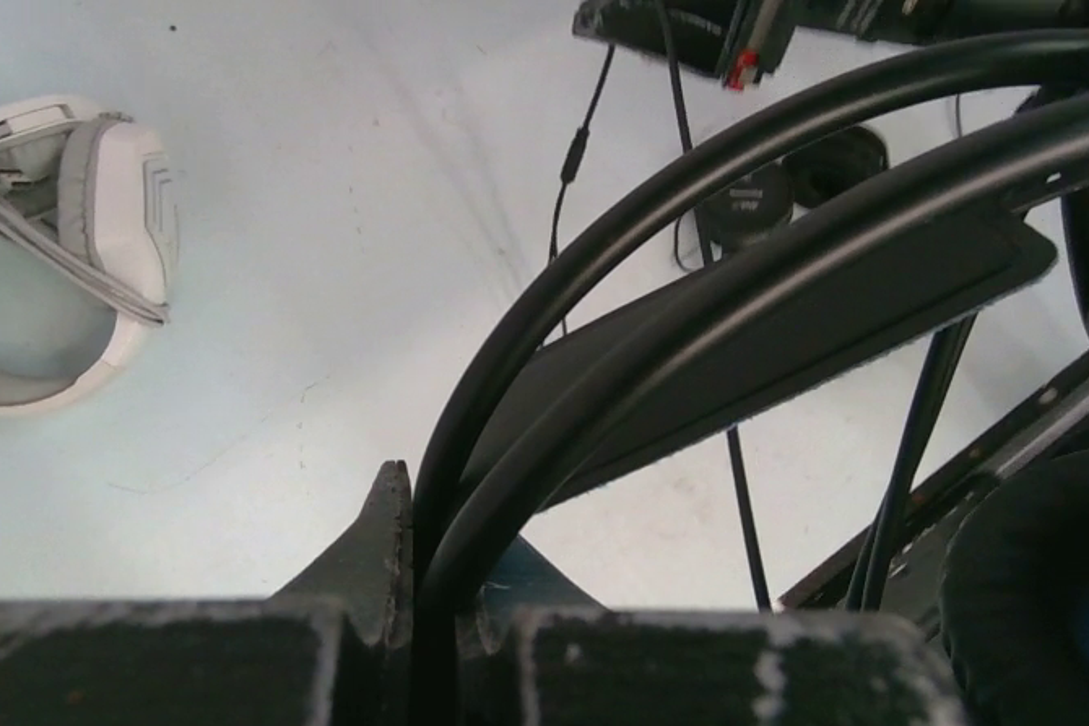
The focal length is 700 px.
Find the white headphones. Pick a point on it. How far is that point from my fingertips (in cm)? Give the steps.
Where the fingertips would meet: pixel (437, 474), depth ~ 14.9 cm
White headphones: pixel (44, 171), depth ~ 40.0 cm
Ahead = object depth - fingertip depth = 40.0 - 14.9 = 25.1 cm
Right of the fingertips ~ -23.1 cm
Down from the fingertips ~ -14.5 cm
Straight-line distance = sqrt(ahead**2 + right**2 + down**2) = sqrt(25.1**2 + (-23.1)**2 + (-14.5)**2) = 37.1 cm
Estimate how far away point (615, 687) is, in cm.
3.2
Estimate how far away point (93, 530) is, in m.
0.455
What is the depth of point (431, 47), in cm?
54.0
